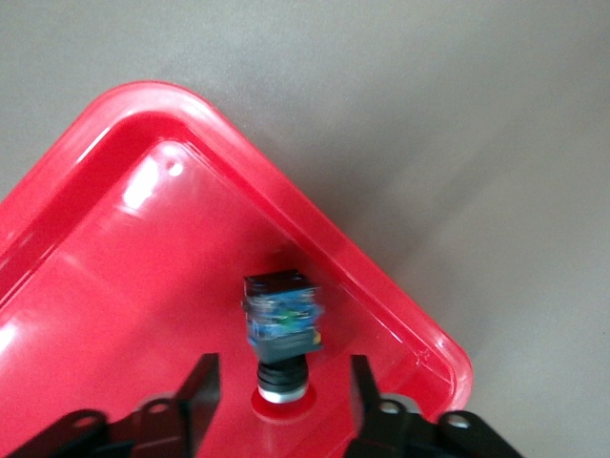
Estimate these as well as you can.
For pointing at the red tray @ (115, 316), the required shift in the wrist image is up.
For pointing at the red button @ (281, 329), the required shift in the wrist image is up.
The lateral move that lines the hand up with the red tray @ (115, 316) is 3.8 inches left.
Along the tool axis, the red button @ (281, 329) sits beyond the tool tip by 0.4 inches.
